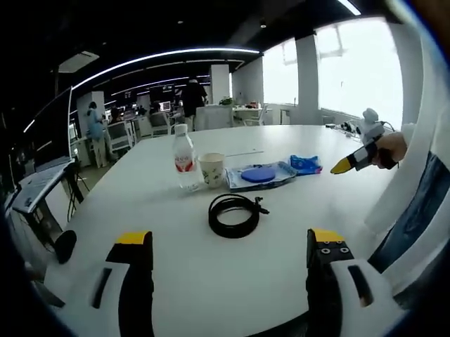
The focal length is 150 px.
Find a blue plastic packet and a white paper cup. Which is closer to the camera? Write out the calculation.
Blue plastic packet: at (304, 164), depth ≈ 47.3 cm
White paper cup: at (211, 169), depth ≈ 37.2 cm
Depths: 37.2 < 47.3
Answer: white paper cup
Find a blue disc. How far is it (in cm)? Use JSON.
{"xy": [258, 175], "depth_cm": 43.3}
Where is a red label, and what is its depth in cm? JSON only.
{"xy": [184, 160], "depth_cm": 34.5}
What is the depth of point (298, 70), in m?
2.50
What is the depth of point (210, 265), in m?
0.20
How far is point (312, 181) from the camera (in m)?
0.41
